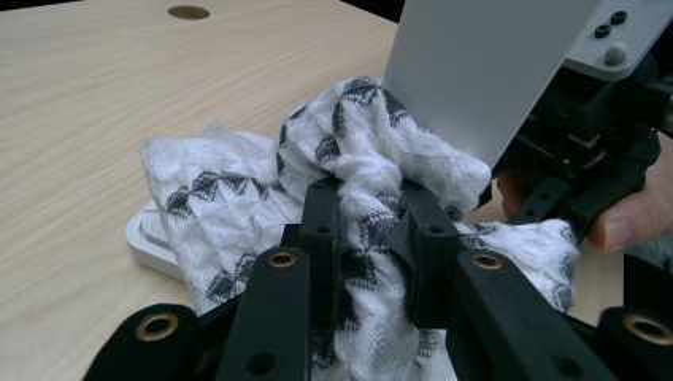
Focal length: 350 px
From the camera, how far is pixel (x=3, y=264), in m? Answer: 0.171
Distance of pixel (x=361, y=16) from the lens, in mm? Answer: 533
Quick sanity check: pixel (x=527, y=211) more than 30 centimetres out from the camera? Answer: no
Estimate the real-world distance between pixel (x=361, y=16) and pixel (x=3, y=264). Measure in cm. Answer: 51.7
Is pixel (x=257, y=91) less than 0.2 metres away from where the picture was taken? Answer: no
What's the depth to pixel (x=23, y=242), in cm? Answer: 18.0
